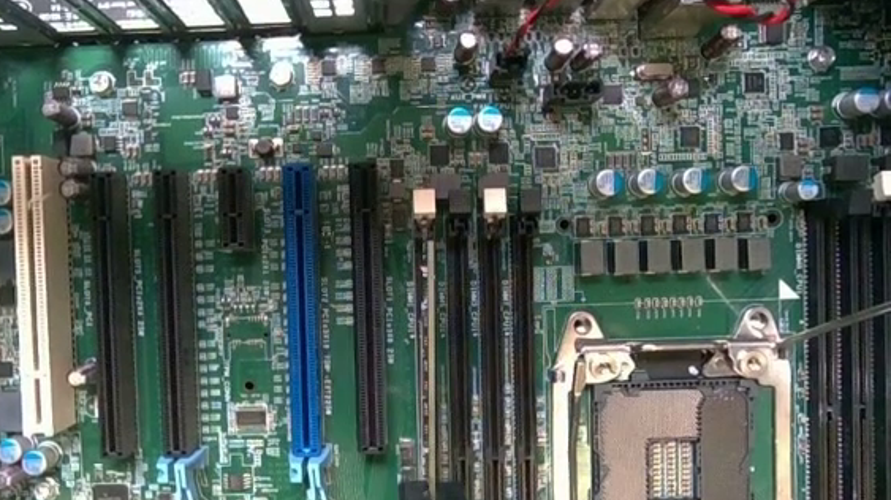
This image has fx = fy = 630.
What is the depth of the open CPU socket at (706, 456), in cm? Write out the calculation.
Real size ≈ 7.6 cm
Endpoints: (557, 460), (791, 454)
Size in pixels = sqrt((791 - 557)^2 + (460 - 454)^2) = 234 px
Distance = focal length * real size / size in pixels = 630 * 7.6 / 234 = 20.5 cm
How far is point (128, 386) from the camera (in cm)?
20.0
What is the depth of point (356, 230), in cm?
19.7
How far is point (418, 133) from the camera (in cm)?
20.0
